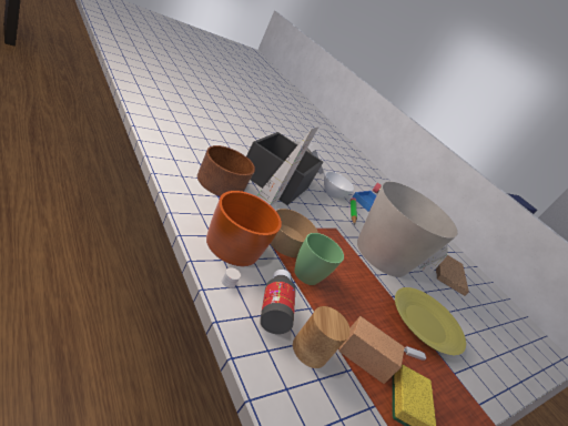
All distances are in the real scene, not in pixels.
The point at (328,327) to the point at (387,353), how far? 11.5 cm
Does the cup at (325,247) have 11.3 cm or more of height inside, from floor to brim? No
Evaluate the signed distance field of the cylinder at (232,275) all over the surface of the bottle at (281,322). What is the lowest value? 4.3 cm
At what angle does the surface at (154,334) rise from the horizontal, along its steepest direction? 0 deg
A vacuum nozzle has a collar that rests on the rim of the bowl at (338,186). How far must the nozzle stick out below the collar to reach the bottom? 3.7 cm
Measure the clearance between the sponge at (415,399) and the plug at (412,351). 5.7 cm
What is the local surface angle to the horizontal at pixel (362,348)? 89 deg
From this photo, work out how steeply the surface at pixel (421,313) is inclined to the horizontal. 1 deg
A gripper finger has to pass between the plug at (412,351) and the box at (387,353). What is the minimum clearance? 5.3 cm
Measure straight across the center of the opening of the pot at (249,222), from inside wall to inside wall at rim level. 10.5 cm
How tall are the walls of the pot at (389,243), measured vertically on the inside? 14.2 cm
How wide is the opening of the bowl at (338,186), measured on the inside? 8.2 cm
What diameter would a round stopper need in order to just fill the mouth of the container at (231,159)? 9.9 cm
